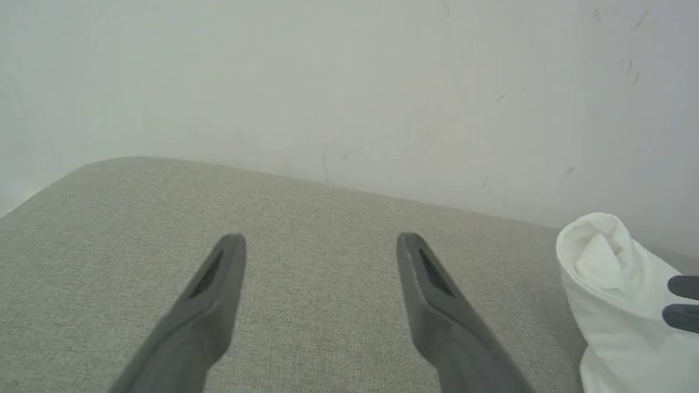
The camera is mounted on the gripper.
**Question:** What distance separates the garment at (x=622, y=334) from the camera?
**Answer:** 232 mm

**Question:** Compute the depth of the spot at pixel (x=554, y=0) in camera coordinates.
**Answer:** 502 mm

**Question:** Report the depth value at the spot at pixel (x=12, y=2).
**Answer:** 503 mm

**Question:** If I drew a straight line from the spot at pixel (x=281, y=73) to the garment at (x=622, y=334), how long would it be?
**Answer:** 490 mm

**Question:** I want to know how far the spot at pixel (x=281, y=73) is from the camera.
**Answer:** 557 mm

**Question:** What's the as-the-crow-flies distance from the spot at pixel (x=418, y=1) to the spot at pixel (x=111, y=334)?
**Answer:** 496 mm

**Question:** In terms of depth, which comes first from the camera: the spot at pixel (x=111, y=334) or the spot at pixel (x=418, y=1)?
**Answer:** the spot at pixel (x=111, y=334)

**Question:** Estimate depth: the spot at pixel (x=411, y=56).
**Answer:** 542 mm

